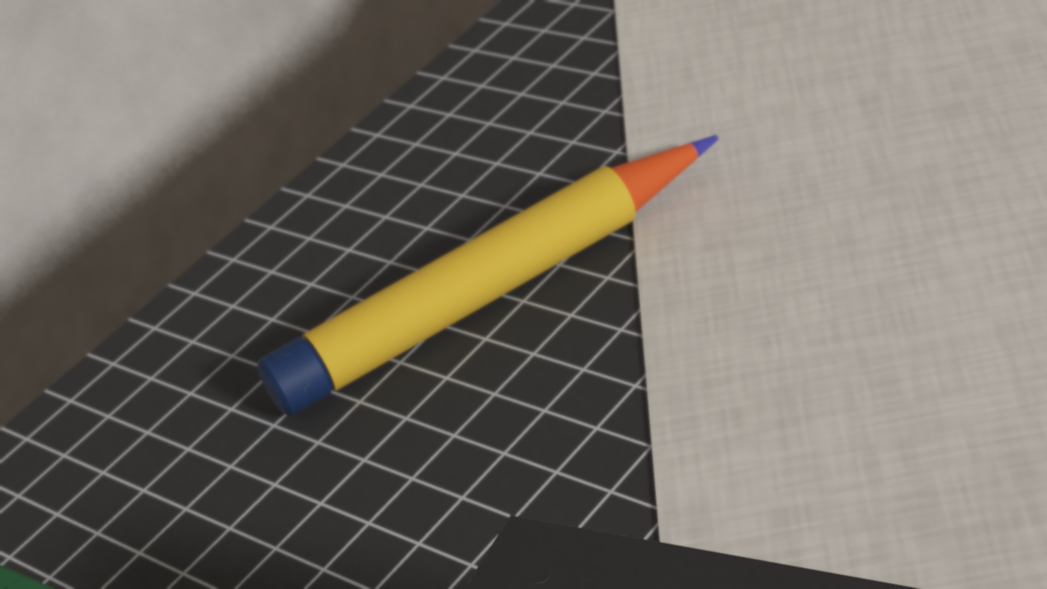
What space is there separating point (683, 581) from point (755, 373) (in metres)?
0.125

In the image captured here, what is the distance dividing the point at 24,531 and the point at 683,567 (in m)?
0.182

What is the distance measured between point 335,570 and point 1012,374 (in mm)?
124

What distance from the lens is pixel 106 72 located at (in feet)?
2.039

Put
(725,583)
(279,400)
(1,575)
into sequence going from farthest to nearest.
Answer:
1. (279,400)
2. (1,575)
3. (725,583)

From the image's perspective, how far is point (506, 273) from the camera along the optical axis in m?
0.391

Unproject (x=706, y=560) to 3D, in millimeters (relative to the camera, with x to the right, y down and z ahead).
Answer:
(22, 33, 240)

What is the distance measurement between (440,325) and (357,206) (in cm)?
6.1

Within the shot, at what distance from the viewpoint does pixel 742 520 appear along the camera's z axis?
13.04 inches

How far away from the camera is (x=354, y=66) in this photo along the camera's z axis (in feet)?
2.315

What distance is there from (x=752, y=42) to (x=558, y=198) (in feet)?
0.262

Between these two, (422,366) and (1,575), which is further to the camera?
(422,366)

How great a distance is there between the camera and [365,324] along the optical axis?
0.383 m

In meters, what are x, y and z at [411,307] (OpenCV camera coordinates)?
(-0.022, 0.003, 0.385)

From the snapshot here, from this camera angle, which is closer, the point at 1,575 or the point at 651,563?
the point at 651,563

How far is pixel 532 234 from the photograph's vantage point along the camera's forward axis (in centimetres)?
39.3

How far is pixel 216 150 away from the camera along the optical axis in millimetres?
664

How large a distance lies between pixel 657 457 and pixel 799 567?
0.114 m

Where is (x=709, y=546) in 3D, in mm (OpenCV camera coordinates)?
(31, 42, 328)

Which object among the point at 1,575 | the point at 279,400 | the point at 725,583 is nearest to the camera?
the point at 725,583

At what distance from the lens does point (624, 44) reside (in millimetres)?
465

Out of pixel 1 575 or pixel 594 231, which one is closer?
pixel 1 575

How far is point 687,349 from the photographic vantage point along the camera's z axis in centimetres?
37.0
